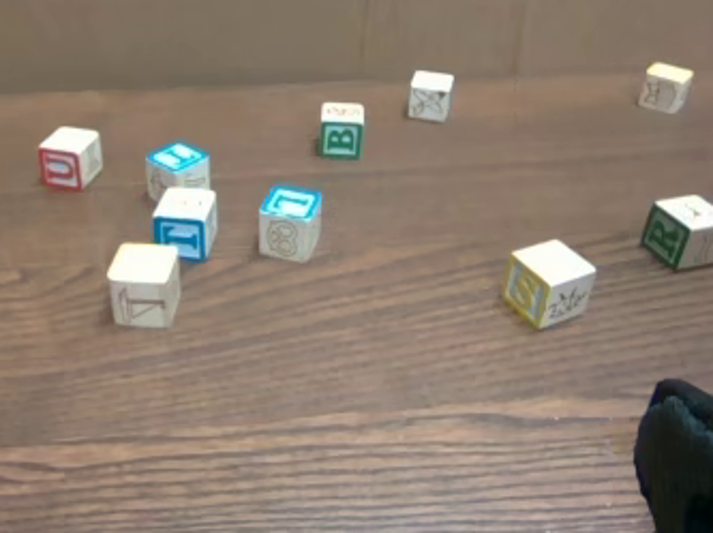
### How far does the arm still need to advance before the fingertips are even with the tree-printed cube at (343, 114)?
15.6 inches

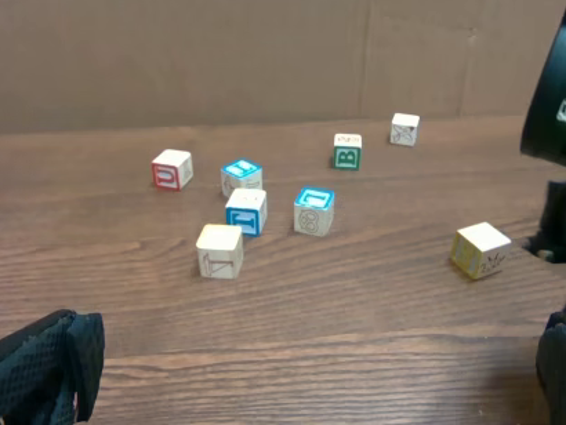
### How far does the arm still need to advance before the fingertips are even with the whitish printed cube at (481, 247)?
8.4 inches

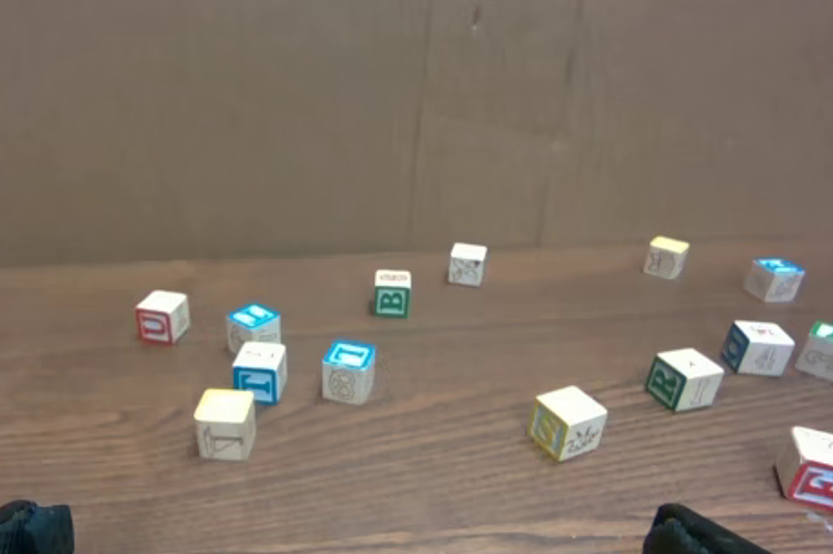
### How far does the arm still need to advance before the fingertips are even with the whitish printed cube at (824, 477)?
7.0 inches

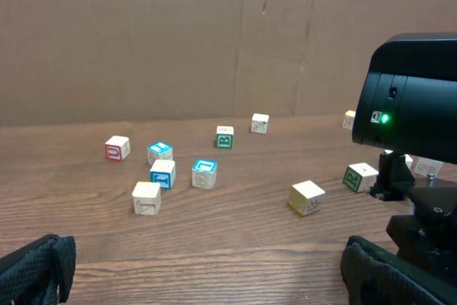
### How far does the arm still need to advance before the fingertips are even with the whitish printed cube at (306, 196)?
8.4 inches

